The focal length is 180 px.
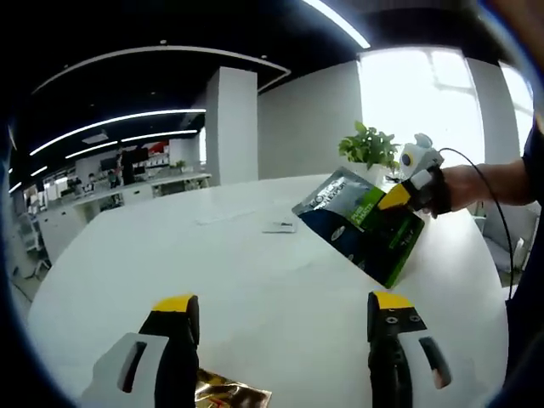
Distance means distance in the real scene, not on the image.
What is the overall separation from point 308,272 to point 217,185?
269.8cm

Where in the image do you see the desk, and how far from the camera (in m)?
(255, 263), 0.241 m

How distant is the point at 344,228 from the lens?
0.707ft

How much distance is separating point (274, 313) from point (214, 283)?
8.5 centimetres

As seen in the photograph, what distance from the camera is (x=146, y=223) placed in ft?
1.31

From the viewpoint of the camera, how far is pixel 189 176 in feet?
7.73

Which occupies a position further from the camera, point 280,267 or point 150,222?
point 150,222

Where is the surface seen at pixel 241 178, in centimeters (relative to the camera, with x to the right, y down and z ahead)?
(-61.7, -57.5, 278.5)

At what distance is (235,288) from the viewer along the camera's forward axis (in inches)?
7.46

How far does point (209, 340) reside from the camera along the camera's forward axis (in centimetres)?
11.8

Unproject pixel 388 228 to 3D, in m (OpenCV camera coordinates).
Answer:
(0.140, 0.018, 0.202)

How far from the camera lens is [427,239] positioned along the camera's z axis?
0.887ft

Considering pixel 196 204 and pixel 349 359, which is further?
pixel 196 204

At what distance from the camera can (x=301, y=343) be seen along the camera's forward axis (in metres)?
0.12

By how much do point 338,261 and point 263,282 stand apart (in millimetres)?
108

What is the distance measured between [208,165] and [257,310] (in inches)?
118.23

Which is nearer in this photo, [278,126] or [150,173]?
[278,126]

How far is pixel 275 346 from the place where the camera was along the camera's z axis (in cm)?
11.7
